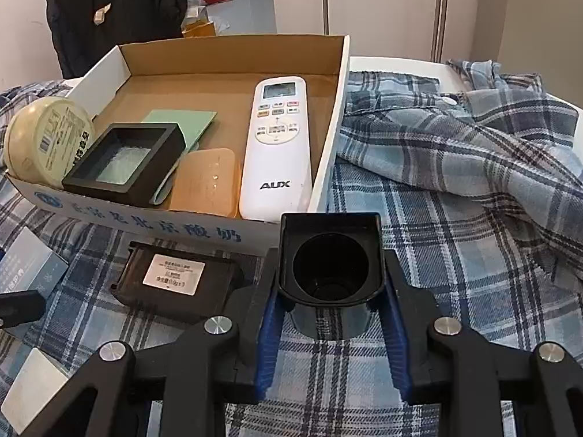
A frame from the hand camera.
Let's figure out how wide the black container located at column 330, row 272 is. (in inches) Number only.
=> 1.2
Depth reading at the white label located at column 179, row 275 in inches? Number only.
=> 6.4
